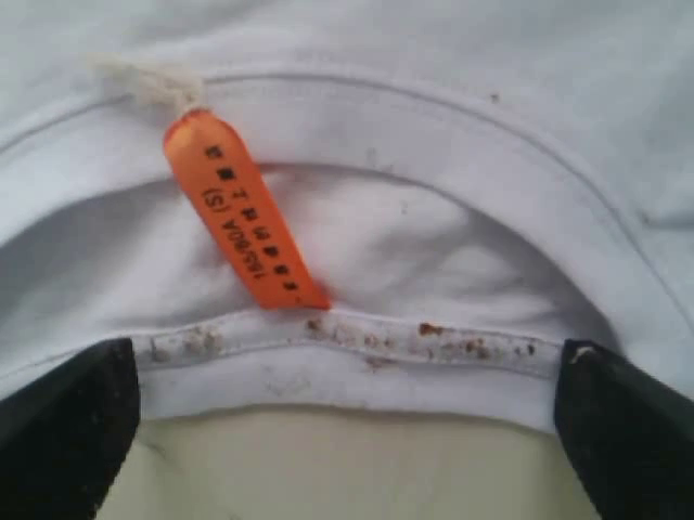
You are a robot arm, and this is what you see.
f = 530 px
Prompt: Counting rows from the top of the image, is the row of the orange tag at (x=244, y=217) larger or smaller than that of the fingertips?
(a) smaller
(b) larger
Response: a

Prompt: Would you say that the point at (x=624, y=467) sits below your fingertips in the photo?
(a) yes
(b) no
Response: a

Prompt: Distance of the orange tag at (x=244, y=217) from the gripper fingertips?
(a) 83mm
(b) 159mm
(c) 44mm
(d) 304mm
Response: c

